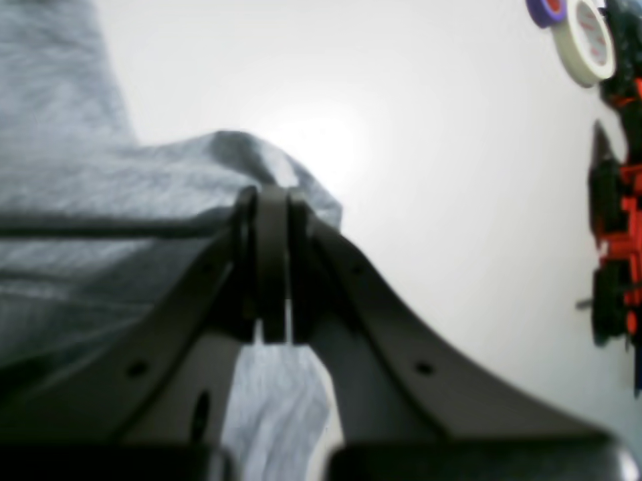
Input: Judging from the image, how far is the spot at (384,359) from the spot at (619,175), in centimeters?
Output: 53.1
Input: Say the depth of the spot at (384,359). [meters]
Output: 0.061
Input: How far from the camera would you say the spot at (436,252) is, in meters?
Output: 0.300
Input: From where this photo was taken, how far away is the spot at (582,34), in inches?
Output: 19.0
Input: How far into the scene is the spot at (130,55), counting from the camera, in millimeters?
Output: 173
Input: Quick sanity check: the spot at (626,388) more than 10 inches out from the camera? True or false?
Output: true
